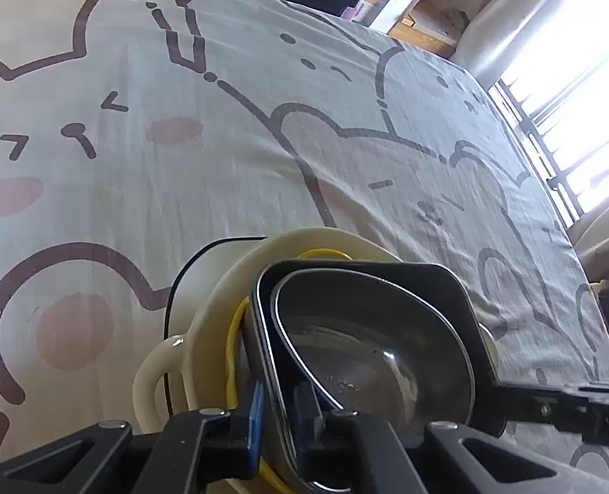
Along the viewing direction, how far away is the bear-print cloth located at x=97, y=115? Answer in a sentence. The camera is 12.1 in from the bear-print cloth located at x=97, y=115.
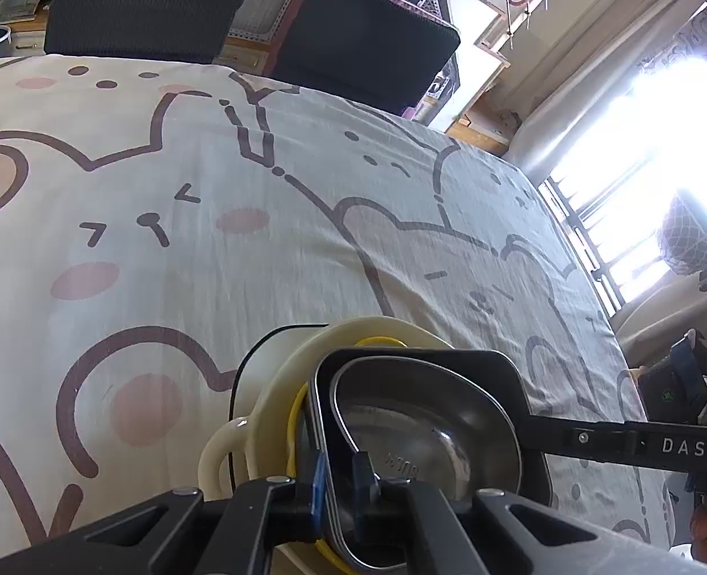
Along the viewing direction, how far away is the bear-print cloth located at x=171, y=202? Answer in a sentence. The camera is 12.6 in from the bear-print cloth located at x=171, y=202.
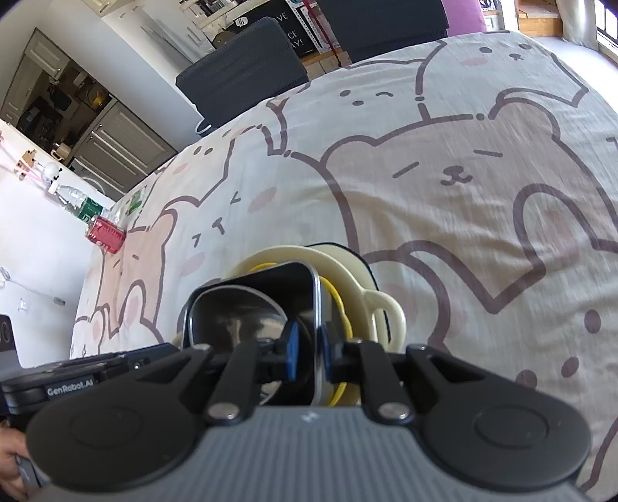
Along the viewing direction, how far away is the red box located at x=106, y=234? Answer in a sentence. The camera is 20.9 in from the red box located at x=106, y=234.
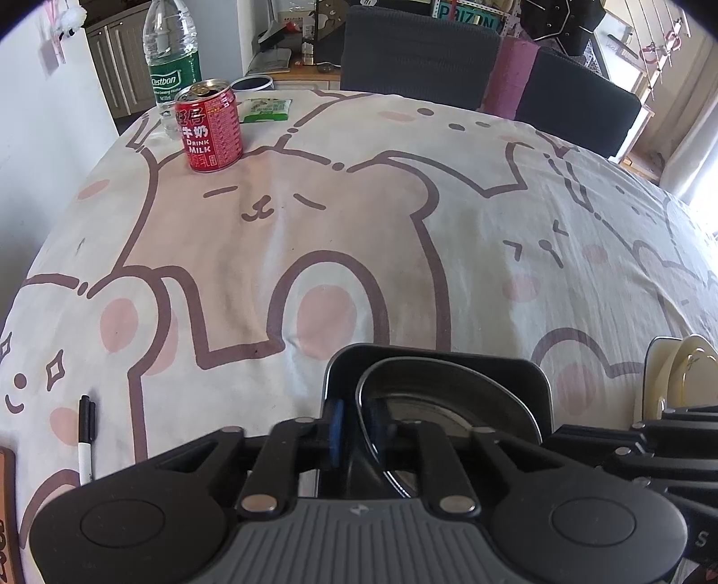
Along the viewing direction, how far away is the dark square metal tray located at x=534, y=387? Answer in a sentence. The camera is 7.2 in from the dark square metal tray located at x=534, y=387.
